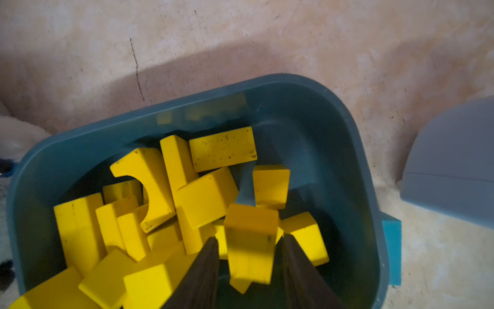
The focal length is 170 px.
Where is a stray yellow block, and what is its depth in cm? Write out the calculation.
Location: (227, 148)
Endpoints: (191, 156), (254, 142)
Apparent size = sqrt((254 - 191)^2 + (156 - 142)^2) = 65 px
Physical size: about 6.0 cm
Distance = focal length * physical size / apparent size = 170 * 6.0 / 65 = 15.7 cm
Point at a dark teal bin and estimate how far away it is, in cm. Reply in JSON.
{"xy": [301, 120], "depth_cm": 16.1}
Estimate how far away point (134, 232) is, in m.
0.136
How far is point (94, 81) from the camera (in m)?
0.190
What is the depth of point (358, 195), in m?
0.116
